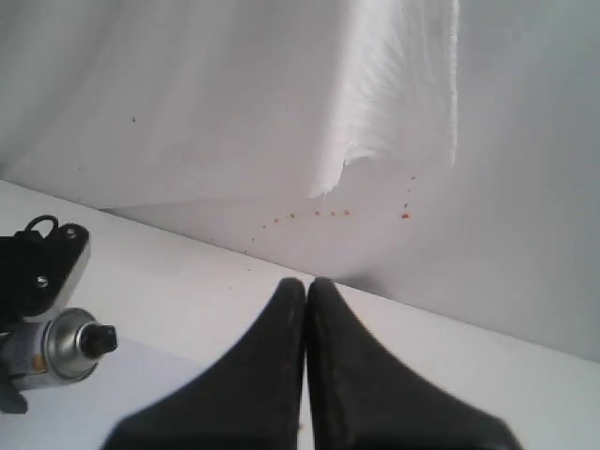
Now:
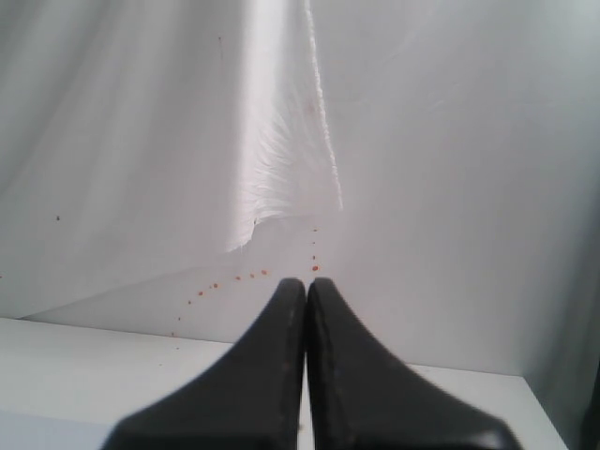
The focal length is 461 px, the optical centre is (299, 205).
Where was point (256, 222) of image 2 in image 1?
[345, 163]
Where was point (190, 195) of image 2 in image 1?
[275, 118]
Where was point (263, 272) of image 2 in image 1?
[346, 212]
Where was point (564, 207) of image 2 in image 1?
out of view
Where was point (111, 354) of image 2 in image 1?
[184, 268]
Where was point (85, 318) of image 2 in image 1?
[162, 221]
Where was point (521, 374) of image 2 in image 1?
out of view
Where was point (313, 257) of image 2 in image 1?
[405, 205]
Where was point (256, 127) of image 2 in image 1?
[363, 49]
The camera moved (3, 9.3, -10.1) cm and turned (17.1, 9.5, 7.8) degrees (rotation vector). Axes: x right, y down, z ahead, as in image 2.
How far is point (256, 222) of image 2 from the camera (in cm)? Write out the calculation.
Same point in image 1: (345, 163)
Lens distortion: small
Corrected for the turn = (345, 163) rotated by (-17.1, -9.5, -7.8) degrees = (271, 301)
Parallax in y = 301 - 222 = 79 px
Pixels from centre = 301 - 205 = 96 px
Depth = (focal length * move down - pixels from centre * move ahead) / parallax = (461 * 9.3 - 96 * (-10.1)) / 79 = (4287.3 - (-969.6)) / 79 = 5256.9 / 79 = 66.5 cm
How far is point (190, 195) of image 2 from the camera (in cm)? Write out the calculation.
Same point in image 1: (275, 118)
Lens distortion: small
Corrected for the turn = (275, 118) rotated by (-17.1, -9.5, -7.8) degrees = (195, 266)
Parallax in y = 266 - 195 = 71 px
Pixels from centre = 266 - 205 = 61 px
Depth = (focal length * move down - pixels from centre * move ahead) / parallax = (461 * 9.3 - 61 * (-10.1)) / 71 = (4287.3 - (-616.1)) / 71 = 4903.4 / 71 = 69.1 cm
